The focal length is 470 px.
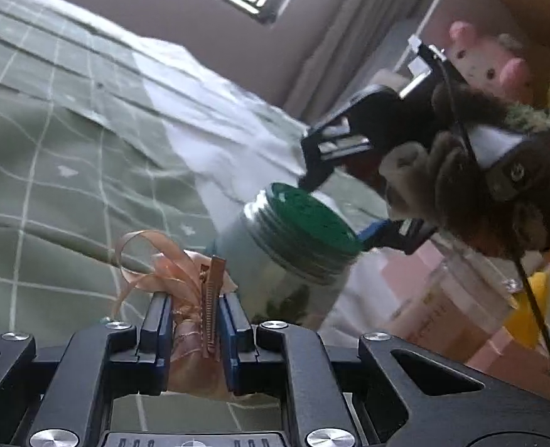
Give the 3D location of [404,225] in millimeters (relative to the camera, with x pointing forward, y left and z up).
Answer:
(404, -114, -2)

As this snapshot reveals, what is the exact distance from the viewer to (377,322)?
1.275 feet

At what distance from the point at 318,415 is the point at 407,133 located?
30.0cm

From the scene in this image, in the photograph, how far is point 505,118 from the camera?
26.9 centimetres

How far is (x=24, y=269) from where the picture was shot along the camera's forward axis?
188 millimetres

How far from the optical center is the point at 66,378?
75 mm

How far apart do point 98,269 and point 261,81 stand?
217.2cm

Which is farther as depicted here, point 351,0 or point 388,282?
point 351,0

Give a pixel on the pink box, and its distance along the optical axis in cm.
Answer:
[523,353], 36.4 cm

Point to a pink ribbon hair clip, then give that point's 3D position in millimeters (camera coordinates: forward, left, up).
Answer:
(191, 285), at (142, 25, -19)

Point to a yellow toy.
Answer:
[528, 316]

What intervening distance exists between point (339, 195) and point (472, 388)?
717 mm

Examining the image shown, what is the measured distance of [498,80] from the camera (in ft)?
4.64

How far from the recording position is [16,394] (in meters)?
0.07

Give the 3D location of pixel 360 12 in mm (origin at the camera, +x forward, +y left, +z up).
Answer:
(2135, -450, 1017)

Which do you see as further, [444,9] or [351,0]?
[351,0]

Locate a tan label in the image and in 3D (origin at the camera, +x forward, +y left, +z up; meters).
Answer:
[449, 309], at (0.319, -0.126, -0.062)

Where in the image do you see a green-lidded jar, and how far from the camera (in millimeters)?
(291, 253), 236 millimeters

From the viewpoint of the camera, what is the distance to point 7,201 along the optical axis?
0.22 metres

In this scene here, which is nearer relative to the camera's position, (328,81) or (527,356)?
(527,356)

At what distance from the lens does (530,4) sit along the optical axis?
1.41 m

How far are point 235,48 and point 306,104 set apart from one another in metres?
0.44
